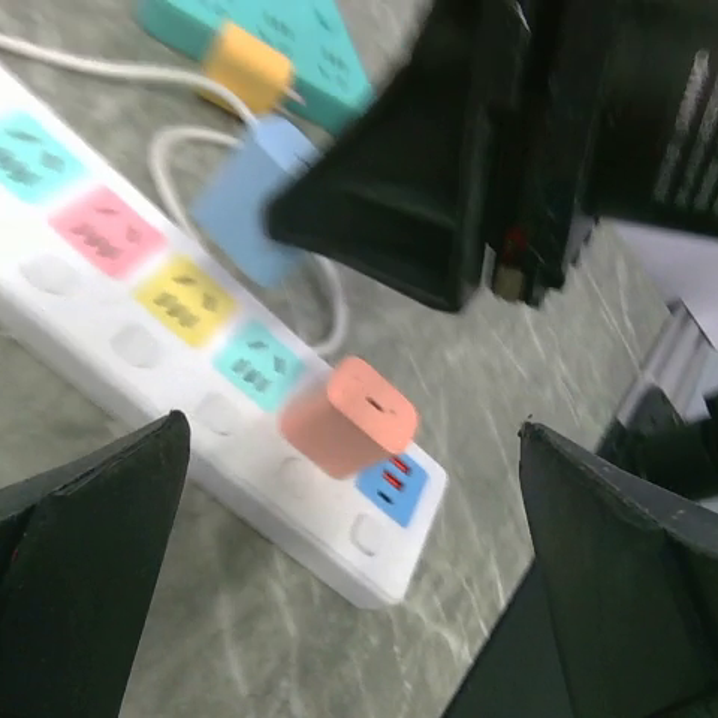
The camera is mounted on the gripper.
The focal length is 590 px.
Input: How wide does the hand have to open to take the orange plug at pixel <349, 421>? No need to be exact. Answer in a sentence.
Output: It's about 5 centimetres across.
Input: How far does the camera sit from the yellow socket? No need to be exact. Tell me briefly.
Output: 25 centimetres from the camera.
Input: Which one is less deep in the scene, the blue plug at pixel <255, 202> or the teal power strip? Answer in a sentence.
Output: The blue plug is nearer.
